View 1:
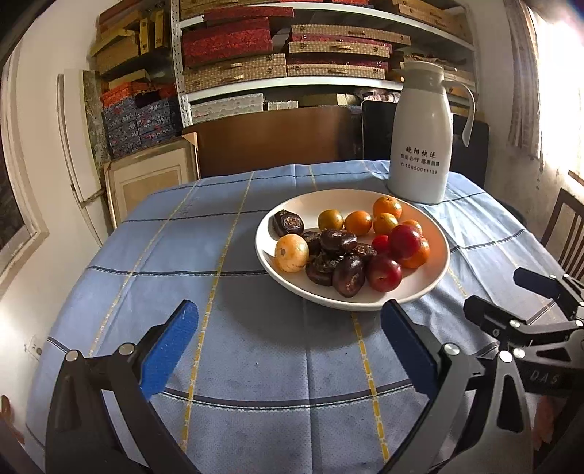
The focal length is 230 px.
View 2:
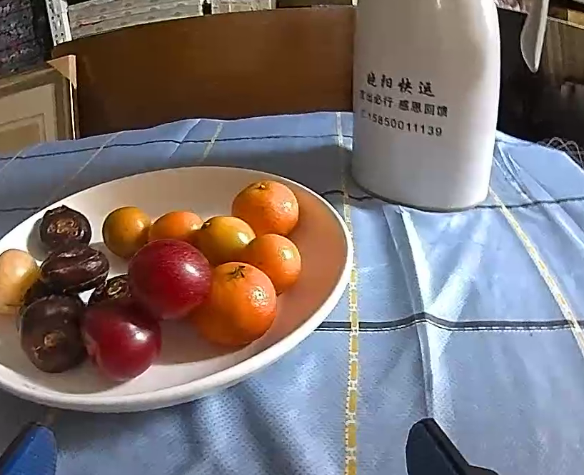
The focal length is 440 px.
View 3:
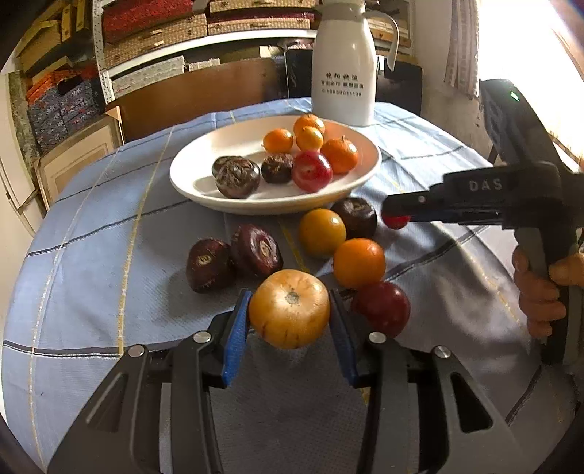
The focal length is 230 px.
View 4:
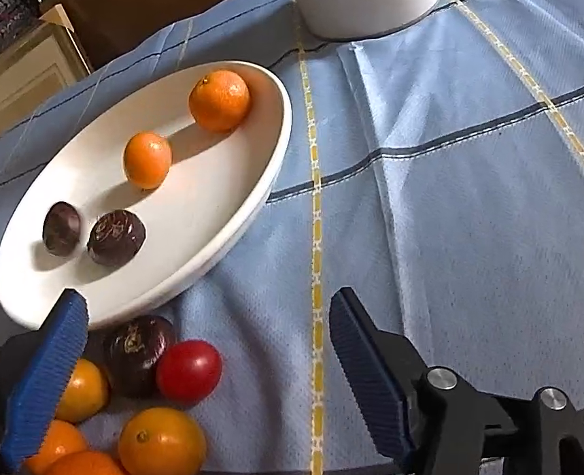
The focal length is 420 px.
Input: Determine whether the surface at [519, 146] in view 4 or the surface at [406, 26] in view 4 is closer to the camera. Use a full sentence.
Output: Comparing the surface at [519, 146] in view 4 and the surface at [406, 26] in view 4, the smaller distance from the camera belongs to the surface at [519, 146] in view 4.
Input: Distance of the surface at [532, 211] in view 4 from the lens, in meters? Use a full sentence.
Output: Relative to the camera, the surface at [532, 211] in view 4 sits at a depth of 0.179m.
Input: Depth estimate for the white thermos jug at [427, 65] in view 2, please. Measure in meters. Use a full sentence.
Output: Measured from the camera, the white thermos jug at [427, 65] in view 2 is 0.324m away.
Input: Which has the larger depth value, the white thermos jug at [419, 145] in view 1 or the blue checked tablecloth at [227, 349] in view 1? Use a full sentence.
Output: Of the white thermos jug at [419, 145] in view 1 and the blue checked tablecloth at [227, 349] in view 1, the one farther from the camera is the white thermos jug.
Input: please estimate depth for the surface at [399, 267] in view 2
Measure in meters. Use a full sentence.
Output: The z-distance from the camera to the surface at [399, 267] in view 2 is 0.301m.
